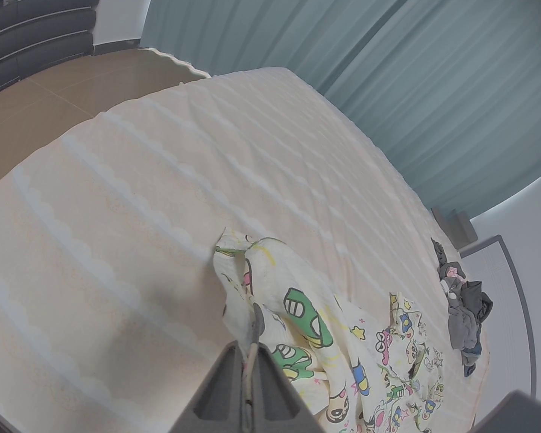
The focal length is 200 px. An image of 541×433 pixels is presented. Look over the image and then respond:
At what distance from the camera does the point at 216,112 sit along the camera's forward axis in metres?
0.353

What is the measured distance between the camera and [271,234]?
25.3 cm

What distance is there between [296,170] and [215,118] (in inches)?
7.13

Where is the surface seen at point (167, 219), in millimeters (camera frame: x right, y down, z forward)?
(-106, 1, 186)

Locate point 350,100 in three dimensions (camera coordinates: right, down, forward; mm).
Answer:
(559, -801, 1218)

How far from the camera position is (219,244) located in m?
0.201

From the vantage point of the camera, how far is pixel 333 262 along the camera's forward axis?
296mm

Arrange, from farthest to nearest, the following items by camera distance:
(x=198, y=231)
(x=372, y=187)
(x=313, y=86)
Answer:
(x=313, y=86)
(x=372, y=187)
(x=198, y=231)

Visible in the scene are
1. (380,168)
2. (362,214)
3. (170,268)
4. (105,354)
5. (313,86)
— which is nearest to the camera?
(105,354)

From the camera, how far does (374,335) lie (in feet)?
0.740

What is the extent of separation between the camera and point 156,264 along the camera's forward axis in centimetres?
15.5

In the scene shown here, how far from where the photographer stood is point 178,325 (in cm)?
13.6

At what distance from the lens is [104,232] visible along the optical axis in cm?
14.0

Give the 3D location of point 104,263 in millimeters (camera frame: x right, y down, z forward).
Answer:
(-141, 37, 127)

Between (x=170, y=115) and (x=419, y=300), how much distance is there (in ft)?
2.343

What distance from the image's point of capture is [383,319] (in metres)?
0.300

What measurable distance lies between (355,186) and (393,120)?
43.35 inches

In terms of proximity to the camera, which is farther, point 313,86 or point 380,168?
point 313,86

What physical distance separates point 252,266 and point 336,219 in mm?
278

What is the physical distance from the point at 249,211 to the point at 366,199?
388 millimetres

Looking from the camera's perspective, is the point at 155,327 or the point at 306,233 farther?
the point at 306,233

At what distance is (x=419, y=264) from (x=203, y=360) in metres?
0.702
